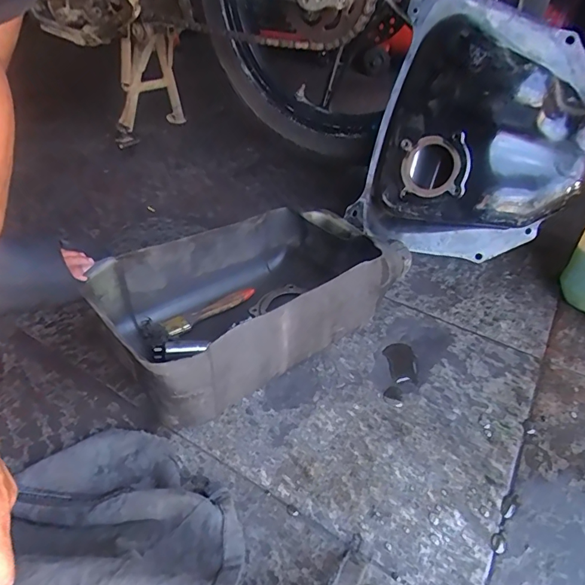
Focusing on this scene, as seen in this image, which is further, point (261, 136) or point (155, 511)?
point (261, 136)

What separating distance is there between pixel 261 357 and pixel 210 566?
0.17 m

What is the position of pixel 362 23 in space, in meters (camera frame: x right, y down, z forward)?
(0.097, -0.375, 0.616)

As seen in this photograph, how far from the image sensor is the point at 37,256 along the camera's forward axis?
0.54m

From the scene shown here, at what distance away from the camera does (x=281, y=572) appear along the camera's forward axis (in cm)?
31.8

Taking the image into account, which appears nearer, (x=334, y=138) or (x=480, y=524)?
(x=480, y=524)

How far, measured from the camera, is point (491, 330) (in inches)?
21.05

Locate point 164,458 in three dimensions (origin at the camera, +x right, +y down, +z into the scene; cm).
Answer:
(-10.9, 14.1, 37.3)

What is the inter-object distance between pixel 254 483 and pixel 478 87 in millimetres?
515

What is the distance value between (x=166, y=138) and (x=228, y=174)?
229mm

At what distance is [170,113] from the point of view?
3.516 feet

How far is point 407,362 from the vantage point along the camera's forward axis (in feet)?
1.58

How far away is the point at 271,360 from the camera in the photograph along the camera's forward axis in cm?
41.1

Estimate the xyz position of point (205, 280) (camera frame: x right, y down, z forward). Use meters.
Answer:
(-0.106, -0.015, 0.538)

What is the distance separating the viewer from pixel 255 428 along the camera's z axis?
16.21 inches

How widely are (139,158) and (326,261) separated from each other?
20.92 inches

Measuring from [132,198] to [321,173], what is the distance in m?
0.35

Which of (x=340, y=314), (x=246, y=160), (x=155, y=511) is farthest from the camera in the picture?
(x=246, y=160)

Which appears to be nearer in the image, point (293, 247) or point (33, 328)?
point (33, 328)

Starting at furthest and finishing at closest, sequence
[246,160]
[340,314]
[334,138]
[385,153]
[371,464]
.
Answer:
[246,160]
[334,138]
[385,153]
[340,314]
[371,464]

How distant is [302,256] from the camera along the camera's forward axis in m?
0.58

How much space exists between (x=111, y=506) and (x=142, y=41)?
34.14 inches

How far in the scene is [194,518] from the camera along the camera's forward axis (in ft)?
1.04
